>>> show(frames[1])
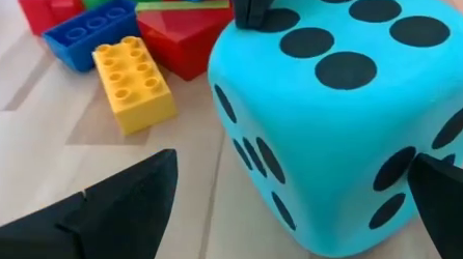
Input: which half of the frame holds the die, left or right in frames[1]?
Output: right
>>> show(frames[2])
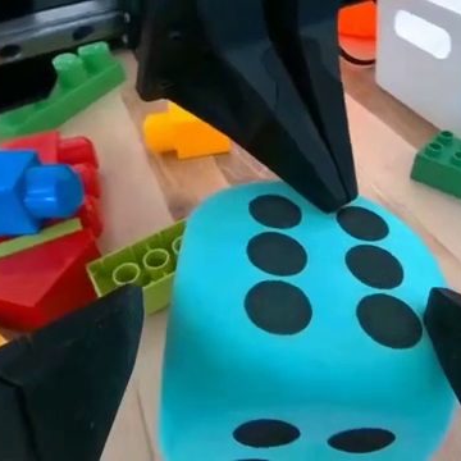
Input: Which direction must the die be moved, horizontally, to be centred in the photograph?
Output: left
